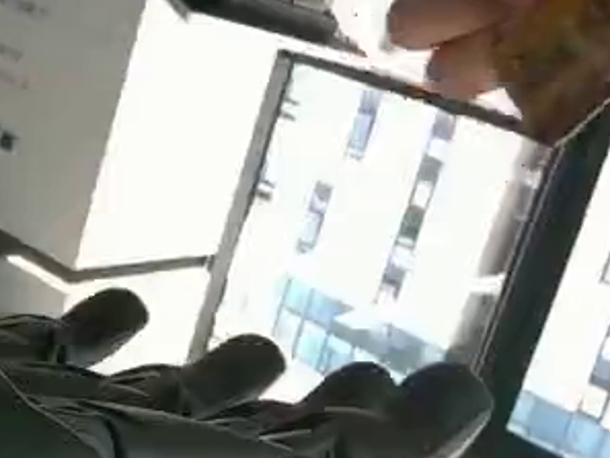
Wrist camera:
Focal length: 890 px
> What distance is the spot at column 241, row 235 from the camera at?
The distance between the lens and the spot at column 241, row 235 is 4.06 m.
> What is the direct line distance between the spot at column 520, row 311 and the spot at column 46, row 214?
The distance separating the spot at column 520, row 311 and the spot at column 46, row 214 is roughly 1.80 m.
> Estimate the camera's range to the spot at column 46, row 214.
Along the camera's viewing axis, the spot at column 46, row 214 is 3.24 m out.
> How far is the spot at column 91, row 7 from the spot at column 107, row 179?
Between the spot at column 91, row 7 and the spot at column 107, row 179, the distance is 0.63 m.
